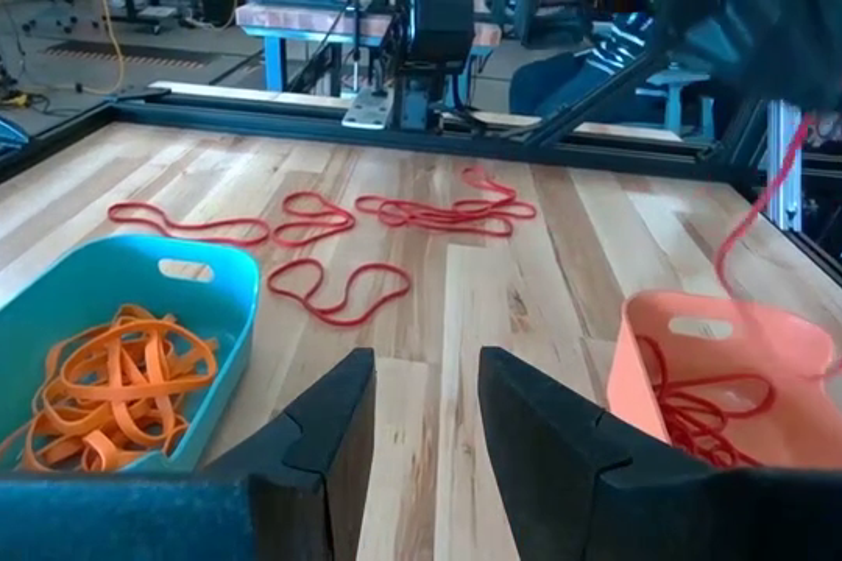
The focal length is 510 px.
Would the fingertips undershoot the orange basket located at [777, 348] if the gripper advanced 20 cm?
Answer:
No.
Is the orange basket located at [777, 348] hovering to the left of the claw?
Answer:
No.
